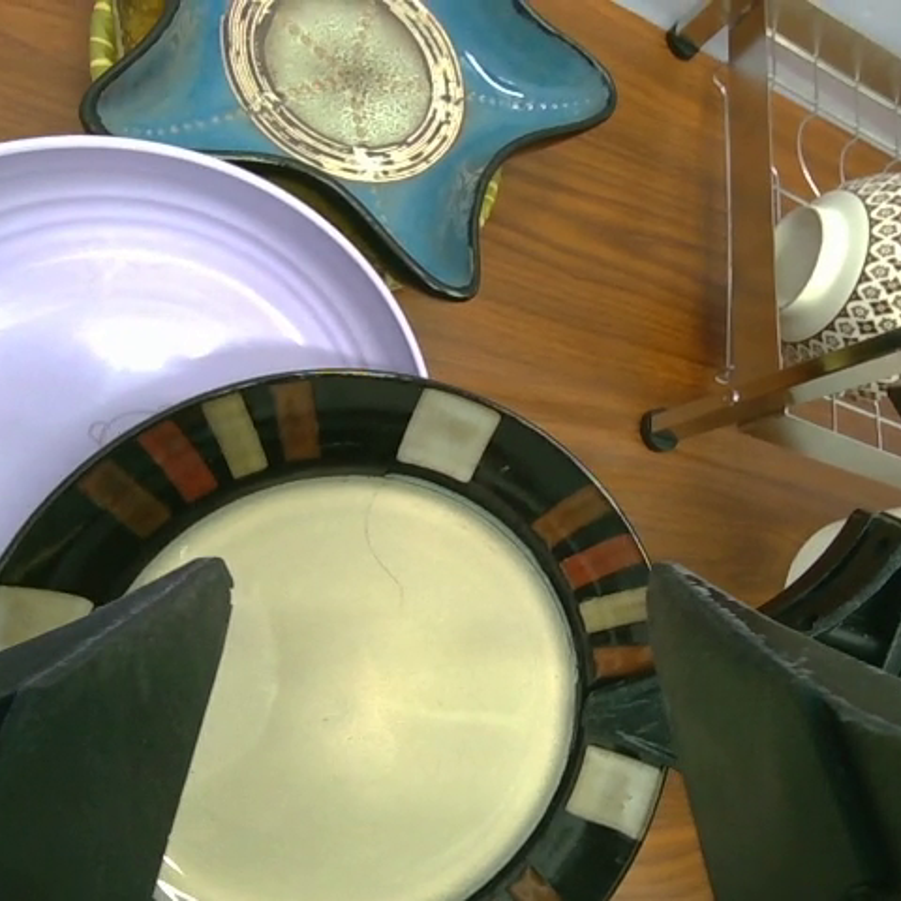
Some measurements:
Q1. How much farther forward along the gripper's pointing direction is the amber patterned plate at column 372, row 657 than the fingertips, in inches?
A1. About 1.3 in.

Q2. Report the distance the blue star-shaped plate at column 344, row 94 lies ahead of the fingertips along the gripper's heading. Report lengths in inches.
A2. Something like 9.3 in.

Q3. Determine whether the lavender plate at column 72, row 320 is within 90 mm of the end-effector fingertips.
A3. No

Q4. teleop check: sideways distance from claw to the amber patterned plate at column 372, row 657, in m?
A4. My estimate is 0.027 m to the left.

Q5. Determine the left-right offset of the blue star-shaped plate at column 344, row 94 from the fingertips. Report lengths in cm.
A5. Around 4.6 cm to the left.

